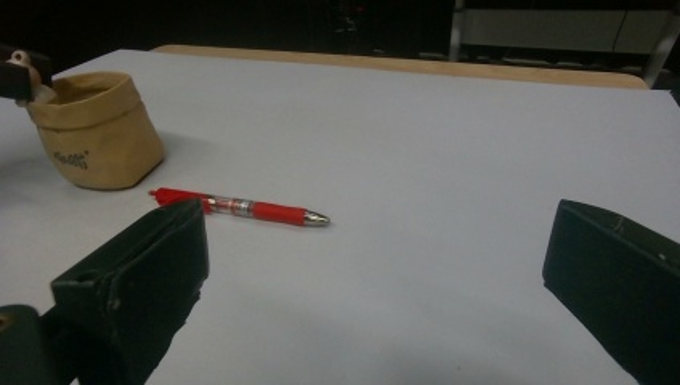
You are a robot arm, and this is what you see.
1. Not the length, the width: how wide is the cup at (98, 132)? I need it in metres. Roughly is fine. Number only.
0.08
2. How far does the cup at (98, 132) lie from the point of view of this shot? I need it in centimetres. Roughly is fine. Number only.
25
